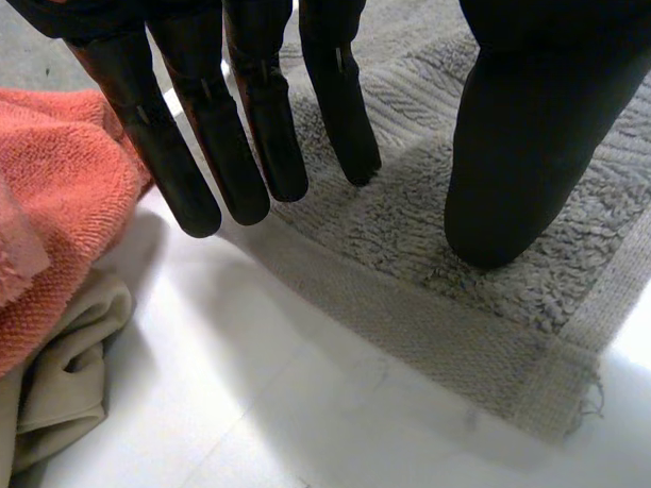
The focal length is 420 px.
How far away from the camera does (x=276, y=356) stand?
125 millimetres

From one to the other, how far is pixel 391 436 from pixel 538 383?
3.3 centimetres

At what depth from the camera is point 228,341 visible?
0.14m

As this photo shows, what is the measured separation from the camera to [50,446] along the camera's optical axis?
0.460 feet

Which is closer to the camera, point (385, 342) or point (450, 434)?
point (450, 434)

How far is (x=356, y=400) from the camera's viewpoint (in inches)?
4.05

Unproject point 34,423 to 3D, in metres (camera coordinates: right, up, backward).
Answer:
(-0.096, -0.059, -0.135)

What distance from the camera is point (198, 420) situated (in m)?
0.12

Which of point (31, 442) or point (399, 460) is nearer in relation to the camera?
point (399, 460)

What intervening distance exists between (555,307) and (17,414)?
0.16 metres

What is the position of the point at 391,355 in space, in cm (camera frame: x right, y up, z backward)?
(1.7, -2.8, -10.6)

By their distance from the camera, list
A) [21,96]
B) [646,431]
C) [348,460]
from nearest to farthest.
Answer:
[646,431], [348,460], [21,96]

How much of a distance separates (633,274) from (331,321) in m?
0.07

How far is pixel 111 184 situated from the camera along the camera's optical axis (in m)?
0.18

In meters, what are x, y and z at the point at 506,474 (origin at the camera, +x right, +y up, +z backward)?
(0.035, -0.044, -0.078)

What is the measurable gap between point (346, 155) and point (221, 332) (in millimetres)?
77

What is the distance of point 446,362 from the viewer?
9.8 cm

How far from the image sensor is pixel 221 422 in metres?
0.12

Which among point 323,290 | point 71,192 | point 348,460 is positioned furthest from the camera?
point 71,192

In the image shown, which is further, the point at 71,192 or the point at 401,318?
the point at 71,192

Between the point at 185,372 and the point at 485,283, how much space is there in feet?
0.33

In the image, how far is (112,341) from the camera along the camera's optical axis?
171 mm
